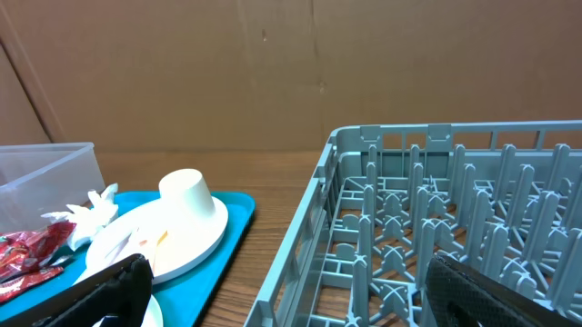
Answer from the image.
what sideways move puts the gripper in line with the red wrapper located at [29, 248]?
Best guess: 335 millimetres left.
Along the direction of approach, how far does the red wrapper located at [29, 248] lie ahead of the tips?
The red wrapper located at [29, 248]: 222 millimetres.
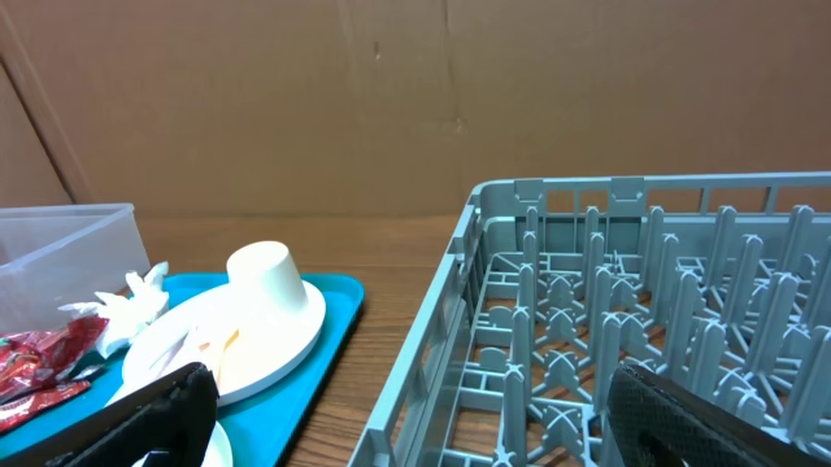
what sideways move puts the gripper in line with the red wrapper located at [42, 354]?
Best guess: 334 millimetres left.
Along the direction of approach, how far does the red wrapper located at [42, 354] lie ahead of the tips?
The red wrapper located at [42, 354]: 221 millimetres.
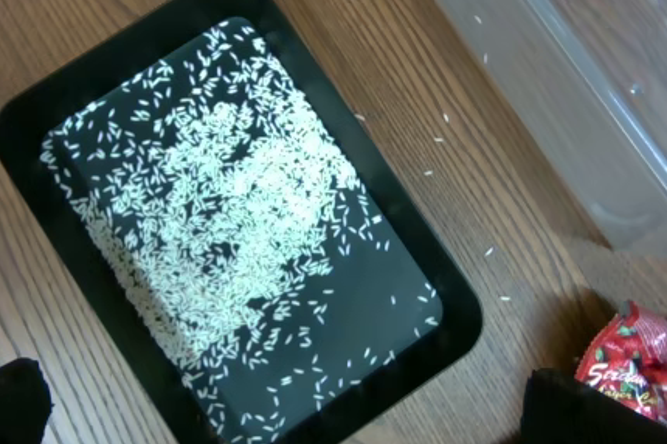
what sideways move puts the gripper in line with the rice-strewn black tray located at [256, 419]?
Best guess: 19 millimetres left.
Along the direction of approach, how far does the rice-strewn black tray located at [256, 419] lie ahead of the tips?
The rice-strewn black tray located at [256, 419]: 155 millimetres.
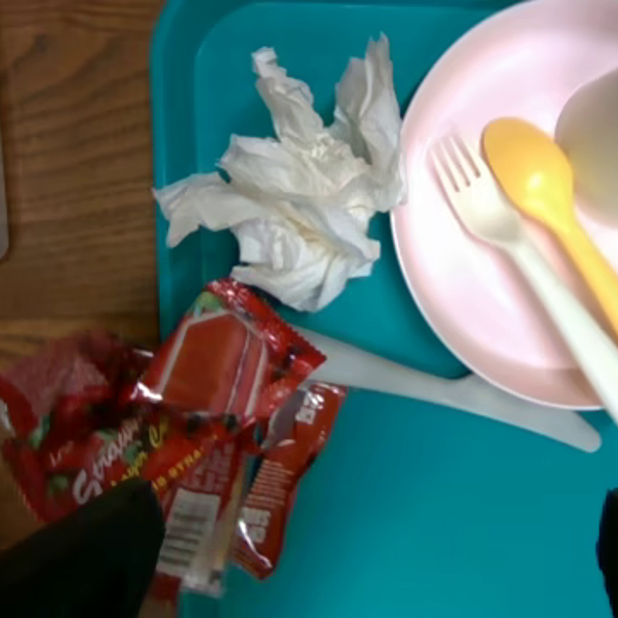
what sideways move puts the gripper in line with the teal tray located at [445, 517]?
Best guess: 31 millimetres right.
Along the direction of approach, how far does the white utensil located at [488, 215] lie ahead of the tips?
The white utensil located at [488, 215]: 174 millimetres.
